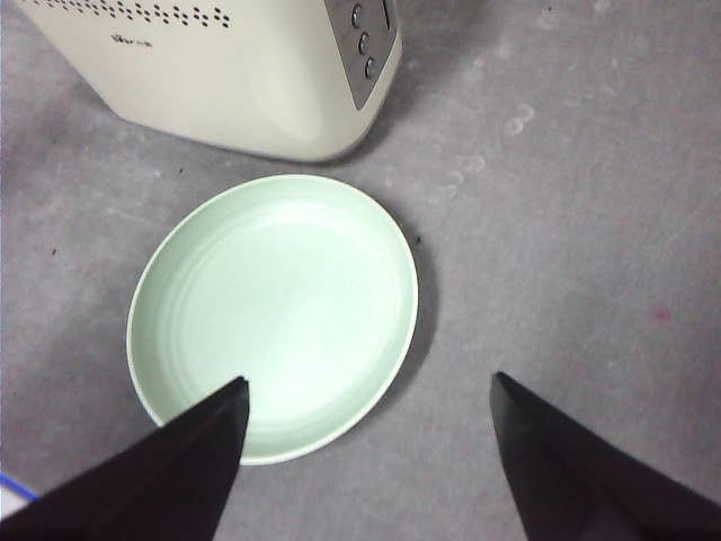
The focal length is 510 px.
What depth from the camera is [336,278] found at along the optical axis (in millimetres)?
358

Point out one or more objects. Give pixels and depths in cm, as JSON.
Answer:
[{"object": "plate", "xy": [276, 310], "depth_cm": 35.6}]

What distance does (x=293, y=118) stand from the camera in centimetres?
34.6

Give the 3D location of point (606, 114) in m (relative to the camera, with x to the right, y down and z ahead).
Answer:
(0.176, -0.115, 0.379)

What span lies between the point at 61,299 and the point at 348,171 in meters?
0.25

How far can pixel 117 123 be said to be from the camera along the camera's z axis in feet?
1.55

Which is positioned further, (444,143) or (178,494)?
(444,143)

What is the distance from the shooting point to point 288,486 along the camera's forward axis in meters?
0.31

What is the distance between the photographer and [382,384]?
29.7cm

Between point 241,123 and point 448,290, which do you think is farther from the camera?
point 241,123

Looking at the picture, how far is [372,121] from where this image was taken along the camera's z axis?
0.39 meters

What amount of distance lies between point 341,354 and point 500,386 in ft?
0.74

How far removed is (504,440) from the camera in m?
0.11

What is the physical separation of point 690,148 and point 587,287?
0.13 m

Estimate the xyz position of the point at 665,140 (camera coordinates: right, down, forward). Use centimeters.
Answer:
(20.9, -9.1, 36.0)

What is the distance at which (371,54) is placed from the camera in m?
0.35

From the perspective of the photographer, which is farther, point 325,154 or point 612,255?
point 325,154

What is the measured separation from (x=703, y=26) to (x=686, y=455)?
0.33m
